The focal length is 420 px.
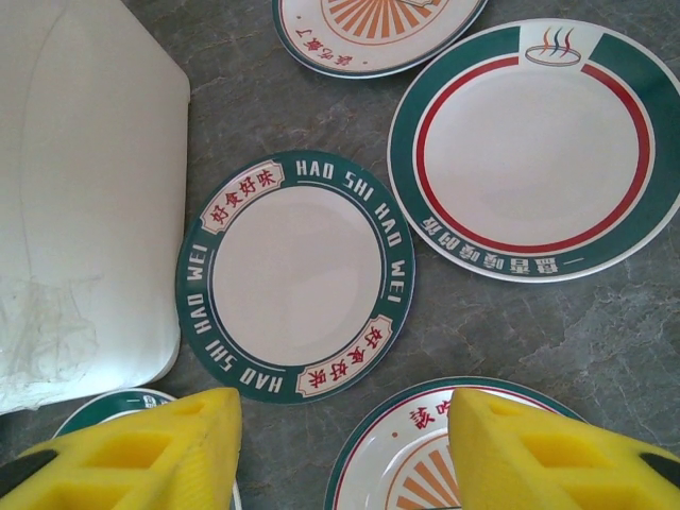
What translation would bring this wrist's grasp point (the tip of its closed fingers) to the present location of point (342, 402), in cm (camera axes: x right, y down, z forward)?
(-0.2, 6.6, 18.6)

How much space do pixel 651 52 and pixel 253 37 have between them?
30.4 centimetres

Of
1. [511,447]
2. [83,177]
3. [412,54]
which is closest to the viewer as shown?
[511,447]

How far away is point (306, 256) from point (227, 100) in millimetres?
167

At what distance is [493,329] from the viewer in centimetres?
26.3

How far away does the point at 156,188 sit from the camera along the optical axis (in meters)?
0.314

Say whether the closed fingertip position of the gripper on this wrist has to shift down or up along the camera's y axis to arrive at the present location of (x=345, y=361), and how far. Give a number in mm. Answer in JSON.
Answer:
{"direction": "down", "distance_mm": 37}

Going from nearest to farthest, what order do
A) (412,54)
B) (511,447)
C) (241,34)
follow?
(511,447)
(412,54)
(241,34)

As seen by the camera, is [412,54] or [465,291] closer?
[465,291]

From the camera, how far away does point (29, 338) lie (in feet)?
0.658

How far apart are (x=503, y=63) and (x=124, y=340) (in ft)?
1.041

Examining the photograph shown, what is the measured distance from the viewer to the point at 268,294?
30.5 centimetres

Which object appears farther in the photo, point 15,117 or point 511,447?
point 15,117

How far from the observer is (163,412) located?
0.077 meters

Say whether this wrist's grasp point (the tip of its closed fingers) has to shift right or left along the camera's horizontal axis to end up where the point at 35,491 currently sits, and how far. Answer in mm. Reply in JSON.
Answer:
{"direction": "left", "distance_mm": 42}

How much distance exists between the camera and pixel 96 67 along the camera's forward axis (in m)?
0.259

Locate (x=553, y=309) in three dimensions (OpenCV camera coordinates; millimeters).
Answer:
(129, 36, 256)

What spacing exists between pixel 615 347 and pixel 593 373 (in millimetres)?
20

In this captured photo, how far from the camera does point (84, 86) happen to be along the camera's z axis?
249 mm

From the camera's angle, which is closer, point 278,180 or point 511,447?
point 511,447

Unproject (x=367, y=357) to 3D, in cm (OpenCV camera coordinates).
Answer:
(1.5, 6.8, 26.5)

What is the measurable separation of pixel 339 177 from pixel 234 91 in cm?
14.2

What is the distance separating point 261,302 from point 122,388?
12.3 cm

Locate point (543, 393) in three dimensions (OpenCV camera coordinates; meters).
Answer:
(0.120, 0.085, 0.248)

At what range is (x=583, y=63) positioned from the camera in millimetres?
274

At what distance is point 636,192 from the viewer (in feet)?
0.813

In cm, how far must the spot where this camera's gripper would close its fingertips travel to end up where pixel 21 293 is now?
18.5
